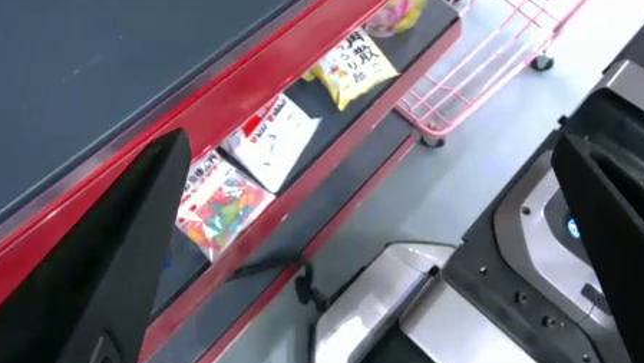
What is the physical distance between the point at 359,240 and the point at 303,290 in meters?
0.211

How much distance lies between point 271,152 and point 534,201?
39.4cm

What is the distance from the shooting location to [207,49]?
278 mm

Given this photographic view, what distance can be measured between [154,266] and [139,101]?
0.586ft

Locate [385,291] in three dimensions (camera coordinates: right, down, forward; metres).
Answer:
(0.135, 0.235, 1.007)

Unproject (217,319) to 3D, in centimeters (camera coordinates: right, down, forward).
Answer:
(-22.0, 29.0, 101.1)

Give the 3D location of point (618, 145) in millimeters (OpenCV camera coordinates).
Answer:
(274, -33, 422)

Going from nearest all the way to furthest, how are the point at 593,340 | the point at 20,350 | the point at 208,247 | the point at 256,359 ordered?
the point at 20,350
the point at 593,340
the point at 208,247
the point at 256,359

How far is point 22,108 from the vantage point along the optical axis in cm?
25.0

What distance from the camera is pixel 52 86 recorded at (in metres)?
0.257

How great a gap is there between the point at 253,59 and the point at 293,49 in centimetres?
3.2

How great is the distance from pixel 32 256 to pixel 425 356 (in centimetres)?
23.5

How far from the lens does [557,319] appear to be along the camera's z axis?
34.9 cm

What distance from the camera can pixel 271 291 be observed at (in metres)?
1.093

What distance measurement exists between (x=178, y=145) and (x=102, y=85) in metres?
0.169

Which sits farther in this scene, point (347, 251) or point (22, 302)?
point (347, 251)

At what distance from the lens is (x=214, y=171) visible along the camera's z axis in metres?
0.642

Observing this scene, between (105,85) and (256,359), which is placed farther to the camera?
(256,359)

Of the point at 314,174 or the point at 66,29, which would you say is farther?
the point at 314,174

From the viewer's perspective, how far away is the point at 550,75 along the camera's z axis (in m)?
1.549

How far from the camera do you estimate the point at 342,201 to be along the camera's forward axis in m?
1.138

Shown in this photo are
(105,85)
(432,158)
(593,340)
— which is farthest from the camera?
(432,158)

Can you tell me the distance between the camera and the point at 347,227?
1.234 m
